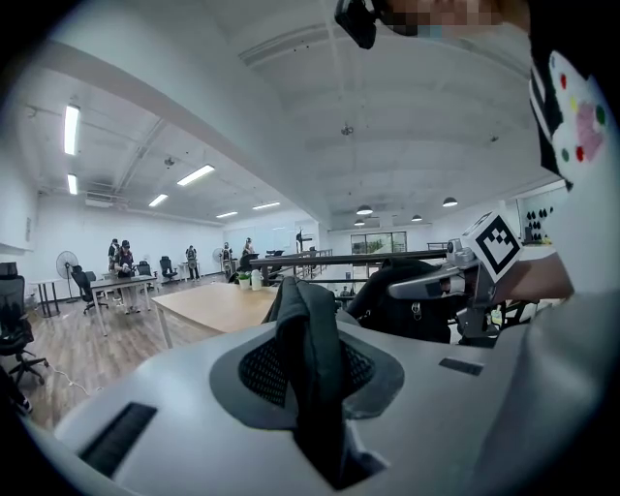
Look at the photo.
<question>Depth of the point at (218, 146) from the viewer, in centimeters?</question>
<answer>111.1</answer>
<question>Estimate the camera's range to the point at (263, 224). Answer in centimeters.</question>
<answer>642.5</answer>
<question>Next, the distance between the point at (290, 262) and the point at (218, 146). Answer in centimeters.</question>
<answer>136.2</answer>
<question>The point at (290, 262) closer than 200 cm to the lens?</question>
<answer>Yes</answer>
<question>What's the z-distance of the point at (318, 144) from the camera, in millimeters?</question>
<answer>3162</answer>
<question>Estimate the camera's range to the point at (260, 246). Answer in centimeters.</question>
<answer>635.0</answer>
